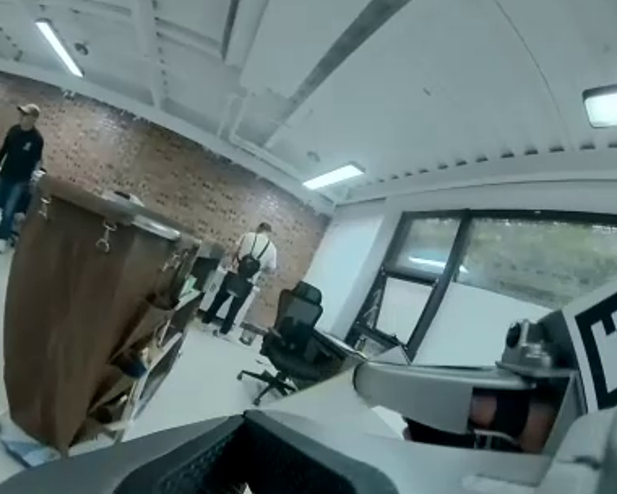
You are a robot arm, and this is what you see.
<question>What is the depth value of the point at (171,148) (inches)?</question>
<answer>127.7 in</answer>
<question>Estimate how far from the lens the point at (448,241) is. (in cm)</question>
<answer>280.2 cm</answer>
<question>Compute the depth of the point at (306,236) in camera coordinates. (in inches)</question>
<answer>163.8 in</answer>
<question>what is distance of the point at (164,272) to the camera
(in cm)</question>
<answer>52.2 cm</answer>
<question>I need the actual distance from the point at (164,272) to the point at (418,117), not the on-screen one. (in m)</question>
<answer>2.477 m</answer>
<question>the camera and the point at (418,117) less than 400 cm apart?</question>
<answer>yes</answer>
